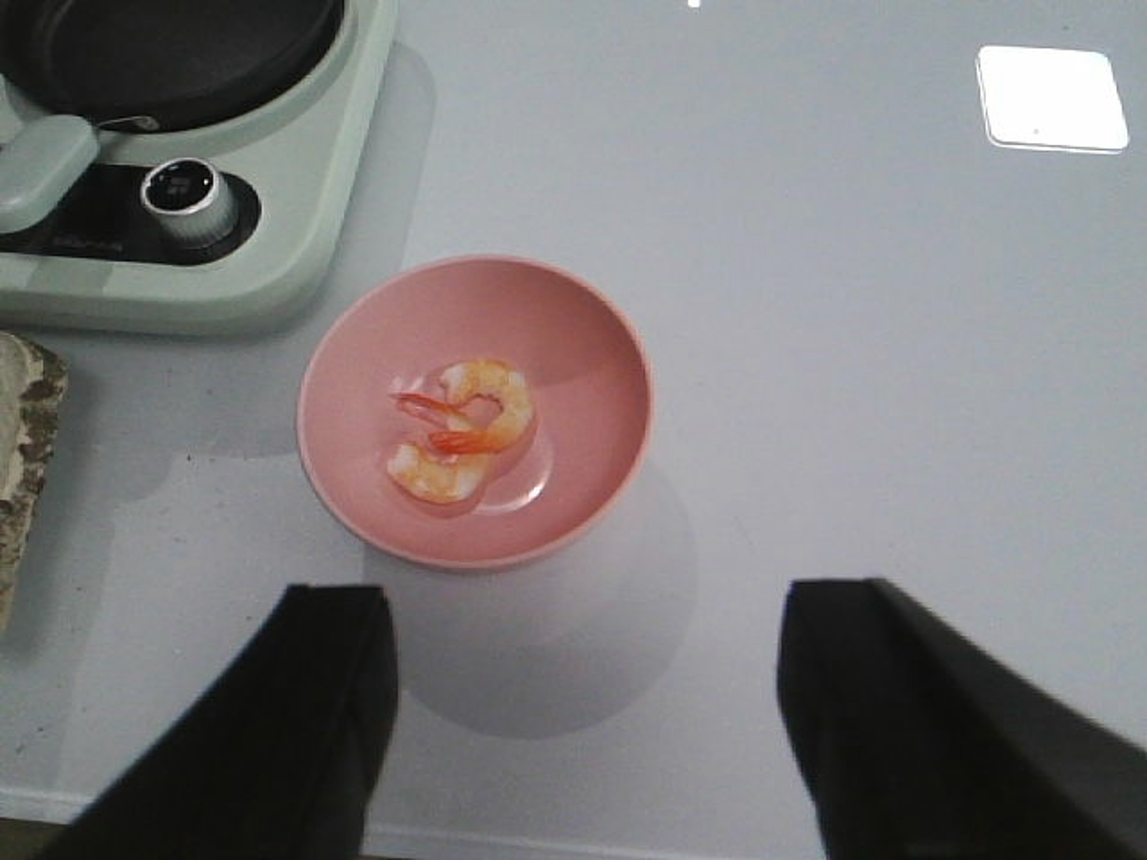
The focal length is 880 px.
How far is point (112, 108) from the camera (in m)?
0.388
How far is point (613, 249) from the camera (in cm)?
43.6
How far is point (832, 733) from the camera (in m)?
0.093
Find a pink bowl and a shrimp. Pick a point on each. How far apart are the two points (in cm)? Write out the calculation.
Pink bowl: pixel (448, 312), depth ≈ 37.1 cm
Shrimp: pixel (488, 377), depth ≈ 37.9 cm
Offset across the image ≈ 3.1 cm
Depth offset = 37.9 - 37.1 = 0.8 cm
Straight-line distance = √(offset across the image² + depth offset²) = √(3.1² + 0.8²) = 3.2 cm
